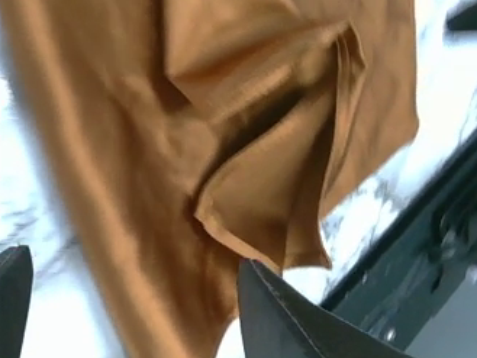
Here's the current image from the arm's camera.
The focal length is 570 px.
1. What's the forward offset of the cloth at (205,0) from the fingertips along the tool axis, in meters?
0.146 meters or so.
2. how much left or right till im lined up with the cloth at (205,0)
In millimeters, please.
28 millimeters right to line up with the cloth at (205,0).
